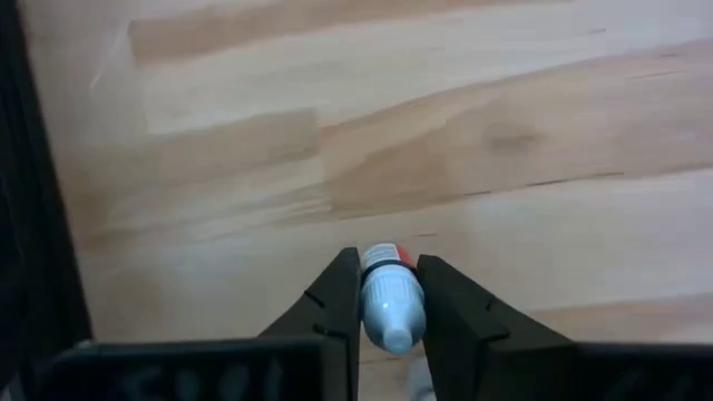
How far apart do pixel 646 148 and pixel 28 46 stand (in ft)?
0.787

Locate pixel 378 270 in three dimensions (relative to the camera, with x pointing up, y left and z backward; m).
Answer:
(-0.018, -0.005, -0.098)

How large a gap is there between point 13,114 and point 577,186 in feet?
0.695

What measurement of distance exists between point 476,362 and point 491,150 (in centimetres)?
8.3

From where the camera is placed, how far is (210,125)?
0.141 metres

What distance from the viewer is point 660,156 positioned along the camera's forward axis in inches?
4.86

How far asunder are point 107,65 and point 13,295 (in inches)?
3.66

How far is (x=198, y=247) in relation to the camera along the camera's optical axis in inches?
5.78

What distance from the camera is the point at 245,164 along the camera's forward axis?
5.55 inches

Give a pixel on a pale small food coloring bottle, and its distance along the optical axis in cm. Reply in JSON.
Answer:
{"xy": [391, 303], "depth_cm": 8.5}

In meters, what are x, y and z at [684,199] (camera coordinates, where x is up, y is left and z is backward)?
(0.001, -0.113, -0.124)

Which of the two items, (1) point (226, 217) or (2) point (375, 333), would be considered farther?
(1) point (226, 217)

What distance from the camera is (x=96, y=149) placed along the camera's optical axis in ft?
0.484

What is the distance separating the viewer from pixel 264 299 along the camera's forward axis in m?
0.146

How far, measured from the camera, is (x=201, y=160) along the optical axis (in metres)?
0.143

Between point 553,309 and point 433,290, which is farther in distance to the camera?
point 553,309

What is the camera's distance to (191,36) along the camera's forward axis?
5.44 inches

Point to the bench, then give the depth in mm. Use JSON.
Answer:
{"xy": [446, 134], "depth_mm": 131}
